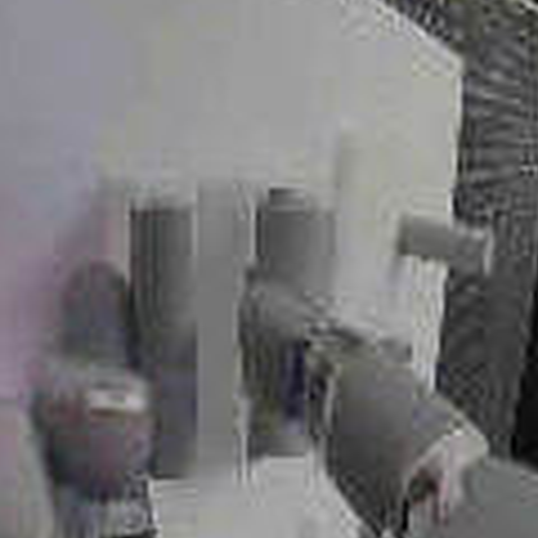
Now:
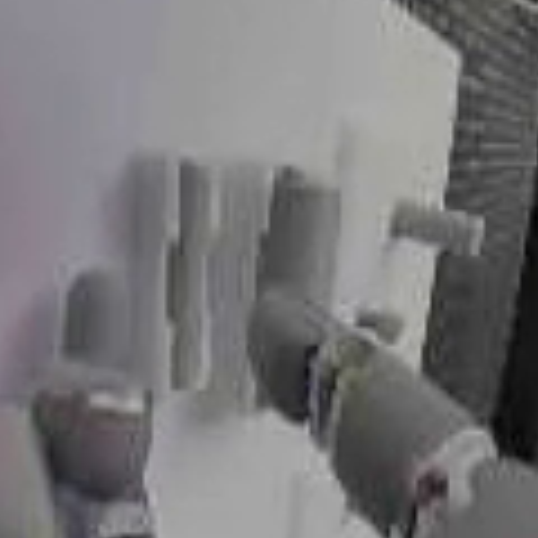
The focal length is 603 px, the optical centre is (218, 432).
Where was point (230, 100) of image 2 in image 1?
[212, 118]
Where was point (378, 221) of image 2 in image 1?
[383, 241]
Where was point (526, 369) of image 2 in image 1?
out of view
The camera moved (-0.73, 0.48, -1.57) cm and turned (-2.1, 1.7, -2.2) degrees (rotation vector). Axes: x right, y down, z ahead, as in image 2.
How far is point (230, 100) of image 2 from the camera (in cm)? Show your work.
Match in image 1: (212, 118)
Lens distortion: too large to triangulate
Depth: about 16.7 cm
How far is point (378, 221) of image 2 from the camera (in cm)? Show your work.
Match in image 1: (383, 241)
Lens distortion: too large to triangulate
Depth: about 26.6 cm
